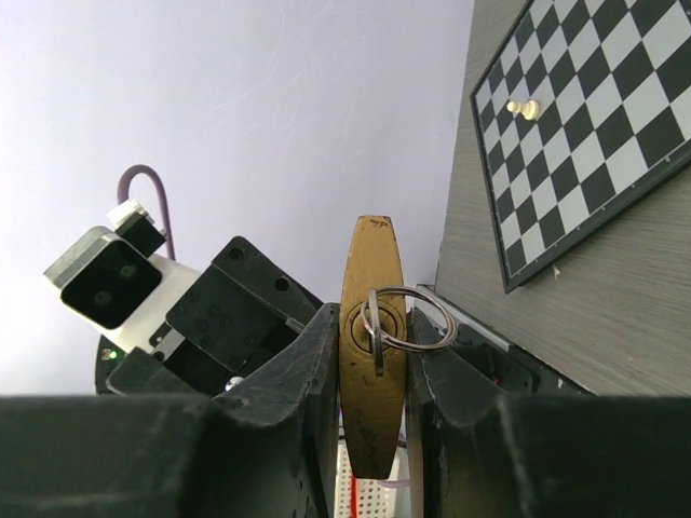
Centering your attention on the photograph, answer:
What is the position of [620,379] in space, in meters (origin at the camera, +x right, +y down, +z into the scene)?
(0.238, 0.104, 0.383)

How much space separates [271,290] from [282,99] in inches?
23.66

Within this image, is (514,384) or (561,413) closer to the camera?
(561,413)

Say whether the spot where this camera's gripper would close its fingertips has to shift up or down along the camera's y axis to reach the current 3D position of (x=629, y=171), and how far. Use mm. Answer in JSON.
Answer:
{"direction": "up", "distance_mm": 90}

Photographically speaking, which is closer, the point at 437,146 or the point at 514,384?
the point at 514,384

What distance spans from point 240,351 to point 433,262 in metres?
0.654

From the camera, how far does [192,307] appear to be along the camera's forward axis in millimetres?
259

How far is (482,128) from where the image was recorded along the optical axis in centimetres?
63.0

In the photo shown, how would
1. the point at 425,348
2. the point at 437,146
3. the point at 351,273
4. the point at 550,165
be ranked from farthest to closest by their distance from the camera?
the point at 437,146
the point at 550,165
the point at 351,273
the point at 425,348

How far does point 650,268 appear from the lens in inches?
14.15

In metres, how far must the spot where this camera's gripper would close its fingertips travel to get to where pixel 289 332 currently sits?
0.130

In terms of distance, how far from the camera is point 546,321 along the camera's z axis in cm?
49.0

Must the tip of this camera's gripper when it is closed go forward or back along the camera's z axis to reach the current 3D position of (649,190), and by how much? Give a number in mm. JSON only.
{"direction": "forward", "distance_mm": 195}

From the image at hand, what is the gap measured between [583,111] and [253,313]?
14.23 inches

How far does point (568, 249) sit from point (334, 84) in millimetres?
513

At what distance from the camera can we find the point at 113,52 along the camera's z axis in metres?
0.725

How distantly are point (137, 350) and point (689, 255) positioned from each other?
37.2 cm

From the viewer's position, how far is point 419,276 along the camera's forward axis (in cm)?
87.4

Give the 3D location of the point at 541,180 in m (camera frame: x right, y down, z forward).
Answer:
(0.210, -0.084, 0.483)

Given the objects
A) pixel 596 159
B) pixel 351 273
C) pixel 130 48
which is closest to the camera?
pixel 351 273

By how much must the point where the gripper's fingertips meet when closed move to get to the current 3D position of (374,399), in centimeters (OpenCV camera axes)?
(-0.3, 1.7, -3.4)

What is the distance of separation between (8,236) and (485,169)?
0.709 m

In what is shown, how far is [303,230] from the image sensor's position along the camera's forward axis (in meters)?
0.822

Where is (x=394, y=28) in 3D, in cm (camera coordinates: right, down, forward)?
(8.5, -39.6, 79.4)

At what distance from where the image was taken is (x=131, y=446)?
34 mm

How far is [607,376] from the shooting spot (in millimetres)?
398
